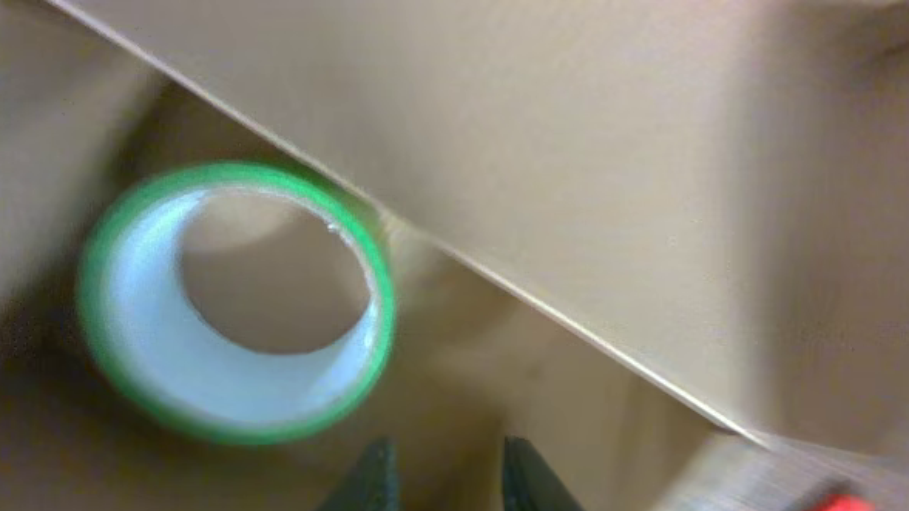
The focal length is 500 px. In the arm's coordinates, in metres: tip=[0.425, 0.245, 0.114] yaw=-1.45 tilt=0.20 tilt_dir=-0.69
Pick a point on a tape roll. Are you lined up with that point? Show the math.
Tape roll: pixel (233, 394)
Going straight down, the gripper lands at: (411, 275)
Offset right in the picture ~ -0.068 m
Offset up in the picture ~ -0.034 m
Picture right, in the arm's axes = (cos(yaw), sin(yaw)) = (cos(-1.45), sin(-1.45)) = (0.121, -0.993)
Picture up, in the arm's axes = (-sin(yaw), cos(yaw)) = (0.993, 0.121)
Move = offset right * picture right + offset up * picture up = -0.068 * (0.121, -0.993) + (-0.034) * (0.993, 0.121) = (-0.042, 0.063) m
New position = tip + move = (0.425, 0.245) + (-0.042, 0.063) = (0.383, 0.308) m
Distance to move = sqrt((-0.042)**2 + 0.063**2) = 0.076 m
Lined up (within 0.02 m)? 0.076 >= 0.02, so no
